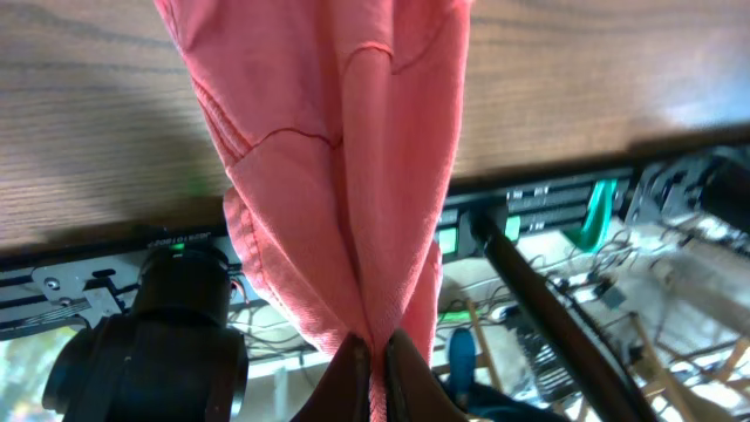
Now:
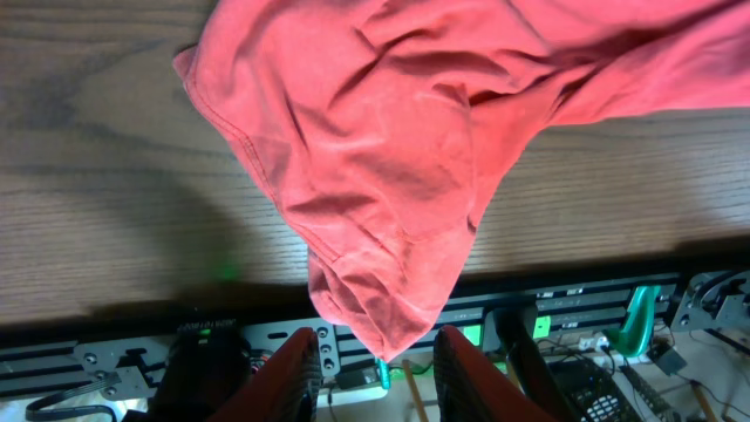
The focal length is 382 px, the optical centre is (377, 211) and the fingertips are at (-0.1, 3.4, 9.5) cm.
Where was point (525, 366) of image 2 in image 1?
[501, 255]
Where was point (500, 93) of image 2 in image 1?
out of view
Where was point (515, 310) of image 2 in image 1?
[487, 209]
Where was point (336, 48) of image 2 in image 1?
out of view
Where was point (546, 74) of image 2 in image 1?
out of view
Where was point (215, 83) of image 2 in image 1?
out of view
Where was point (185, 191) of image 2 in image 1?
[144, 91]
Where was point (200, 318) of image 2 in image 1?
[172, 233]
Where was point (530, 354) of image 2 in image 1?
[505, 246]
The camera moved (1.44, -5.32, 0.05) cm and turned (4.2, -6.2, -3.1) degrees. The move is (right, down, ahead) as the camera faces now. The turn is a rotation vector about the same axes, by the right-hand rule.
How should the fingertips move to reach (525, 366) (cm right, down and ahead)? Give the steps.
Match in image 1: (501, 255)
Lens distortion: small
With the camera's turn undone = (501, 255) rotated by (-4.2, 6.2, 3.1) degrees = (547, 294)
Disparity in y = 294 - 366 = -72 px
Pixels from centre = 294 - 211 = 83 px
Depth = (focal length * move down - pixels from centre * move ahead) / disparity = (382 * (-5.32) - 83 * 0.05) / (-72) = (-2032.24 - 4.15) / (-72) = -2036.39 / (-72) = 28.3 cm
Right of the camera = (x - centre x) * depth / focal length = (525 - 377) * 28.3 / 382 = 11.0 cm
Down from the camera = (y - centre y) * depth / focal length = (366 - 211) * 28.3 / 382 = 11.5 cm
From the fingertips = (right, down, depth) - fingertips = (11.0, 11.5, 28.3) - (-0.1, 3.4, 9.5) = (11.1, 8.1, 18.8) cm
Between the fingers? no
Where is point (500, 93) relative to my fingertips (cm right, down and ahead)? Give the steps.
Match in image 1: out of view, so can't triangulate
Depth by eye ~ 24.8 cm
Right of the camera = (x - centre x) * depth / focal length = (500 - 377) * 24.8 / 382 = 8.0 cm
Down from the camera = (y - centre y) * depth / focal length = (93 - 211) * 24.8 / 382 = -7.7 cm
From the fingertips = (right, down, depth) - fingertips = (8.0, -7.7, 24.8) - (-0.1, 3.4, 9.5) = (8.1, -11.1, 15.3) cm
Between the fingers? no
